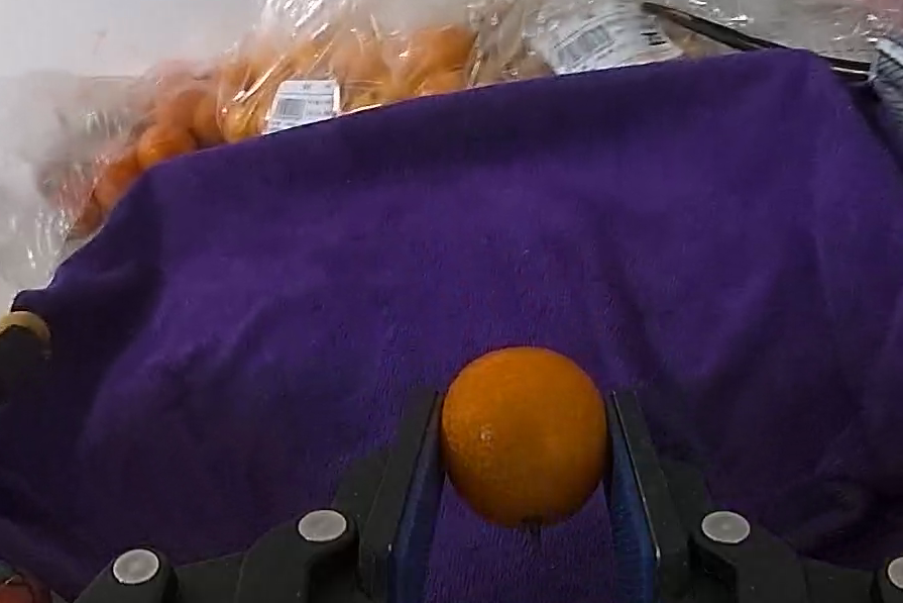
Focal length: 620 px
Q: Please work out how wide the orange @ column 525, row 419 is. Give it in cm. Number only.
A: 3.0
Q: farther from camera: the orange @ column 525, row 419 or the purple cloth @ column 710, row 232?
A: purple cloth
